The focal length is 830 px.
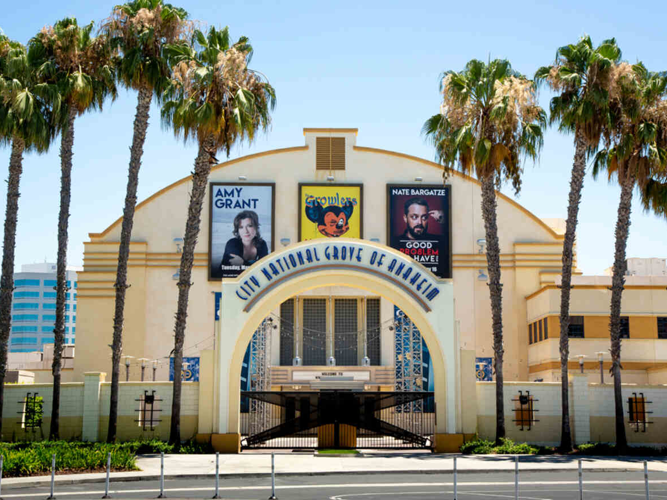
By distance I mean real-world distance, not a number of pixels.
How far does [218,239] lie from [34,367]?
18.3m

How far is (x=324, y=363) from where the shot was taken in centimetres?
4597

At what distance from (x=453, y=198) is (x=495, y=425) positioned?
18.5 meters

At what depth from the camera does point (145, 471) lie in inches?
897

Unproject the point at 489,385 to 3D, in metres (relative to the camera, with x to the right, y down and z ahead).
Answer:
(5.78, 5.02, 30.76)

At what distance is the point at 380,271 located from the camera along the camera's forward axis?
30711 millimetres

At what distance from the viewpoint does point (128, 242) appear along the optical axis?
1200 inches

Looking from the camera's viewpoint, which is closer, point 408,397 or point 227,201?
point 408,397

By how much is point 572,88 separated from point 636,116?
2493mm

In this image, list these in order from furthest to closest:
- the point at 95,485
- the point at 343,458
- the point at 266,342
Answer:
the point at 266,342 → the point at 343,458 → the point at 95,485

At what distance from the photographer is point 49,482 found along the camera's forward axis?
20484 mm

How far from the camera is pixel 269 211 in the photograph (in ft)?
152

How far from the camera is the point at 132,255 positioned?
4617 cm

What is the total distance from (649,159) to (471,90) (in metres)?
7.14

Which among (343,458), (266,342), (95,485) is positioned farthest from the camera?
(266,342)

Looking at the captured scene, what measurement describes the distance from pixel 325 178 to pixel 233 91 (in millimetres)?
16866

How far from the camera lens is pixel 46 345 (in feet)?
188

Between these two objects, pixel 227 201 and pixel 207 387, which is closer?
pixel 207 387

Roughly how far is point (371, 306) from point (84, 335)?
15.8m

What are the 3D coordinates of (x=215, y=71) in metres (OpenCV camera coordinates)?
(-4.25, -6.42, 29.91)

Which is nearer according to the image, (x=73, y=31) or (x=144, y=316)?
(x=73, y=31)

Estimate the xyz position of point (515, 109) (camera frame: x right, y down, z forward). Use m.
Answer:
(6.63, -5.11, 30.31)

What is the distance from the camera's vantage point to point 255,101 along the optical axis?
102 ft
